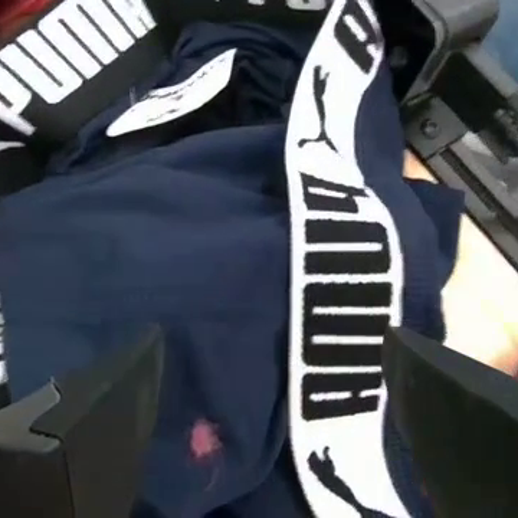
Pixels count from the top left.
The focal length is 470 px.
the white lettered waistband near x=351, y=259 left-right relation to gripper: right
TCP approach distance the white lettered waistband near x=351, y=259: 2.4 centimeters
